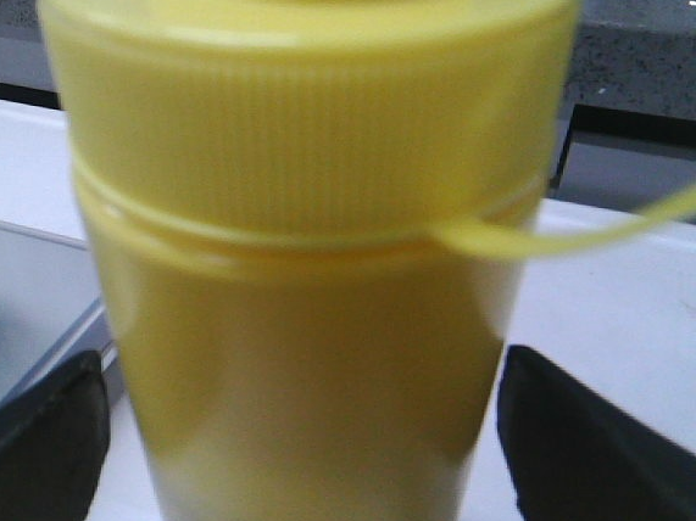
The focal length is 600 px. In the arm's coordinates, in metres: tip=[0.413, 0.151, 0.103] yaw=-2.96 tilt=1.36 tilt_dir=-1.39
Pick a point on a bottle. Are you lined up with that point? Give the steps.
Bottle: at (306, 257)
Going straight down, the gripper lands at: (318, 393)
Error right in the image ≈ -0.001 m
Error up in the image ≈ -0.023 m, ignoring height (the point only appears above the landing spot because of the viewpoint)
Image right, in the arm's axes = (cos(yaw), sin(yaw)) = (cos(-2.96), sin(-2.96)) = (-0.984, -0.181)
Image up, in the arm's axes = (-sin(yaw), cos(yaw)) = (0.181, -0.984)
Move = error right × image right + error up × image up = -0.001 × (-0.984, -0.181) + (-0.023) × (0.181, -0.984) = (-0.003, 0.023) m
Goal = tip + move = (0.413, 0.151) + (-0.003, 0.023) = (0.410, 0.174) m
Length of the move = √((-0.003)² + 0.023²) = 0.023 m
Lined up (within 0.02 m)? 0.023 ≥ 0.02, so no
